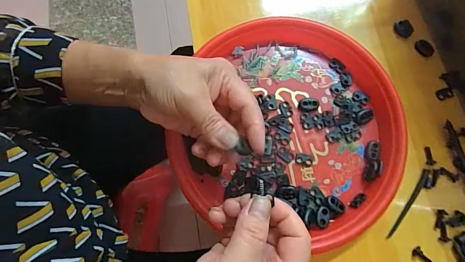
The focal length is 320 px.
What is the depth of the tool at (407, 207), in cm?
32.2
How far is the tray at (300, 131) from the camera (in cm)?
33.2
